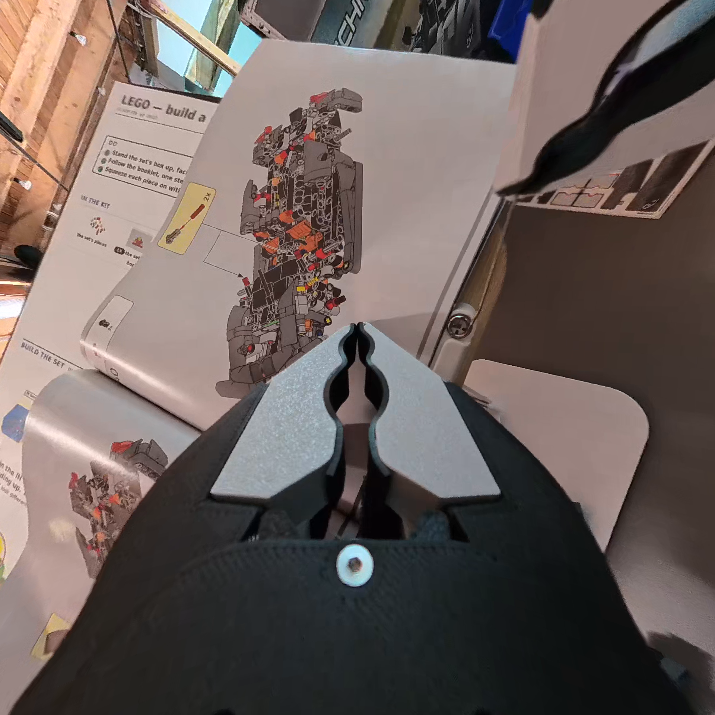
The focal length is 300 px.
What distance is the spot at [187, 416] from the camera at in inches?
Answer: 6.3
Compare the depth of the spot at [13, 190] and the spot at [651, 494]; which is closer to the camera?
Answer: spot at [651, 494]
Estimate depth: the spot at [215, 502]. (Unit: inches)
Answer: 2.5
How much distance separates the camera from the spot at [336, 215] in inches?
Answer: 6.5
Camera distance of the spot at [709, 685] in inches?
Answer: 6.2
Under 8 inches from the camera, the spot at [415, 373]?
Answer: Yes.
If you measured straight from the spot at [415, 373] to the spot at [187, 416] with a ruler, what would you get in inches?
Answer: 5.0
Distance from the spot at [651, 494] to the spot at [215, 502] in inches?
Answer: 10.4
